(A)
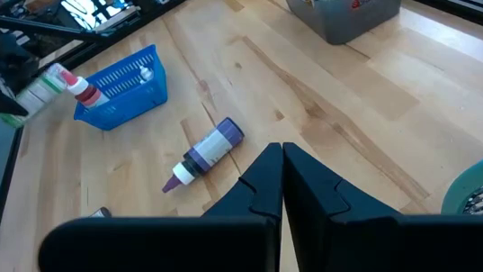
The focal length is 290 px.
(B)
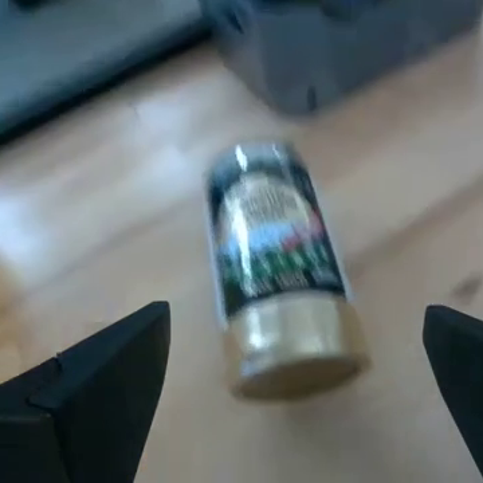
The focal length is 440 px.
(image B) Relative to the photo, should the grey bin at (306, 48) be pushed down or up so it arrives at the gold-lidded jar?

down

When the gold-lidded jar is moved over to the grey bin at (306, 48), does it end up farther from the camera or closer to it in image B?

farther

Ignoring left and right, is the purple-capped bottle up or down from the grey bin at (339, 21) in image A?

down

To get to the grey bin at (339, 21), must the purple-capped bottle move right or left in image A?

right

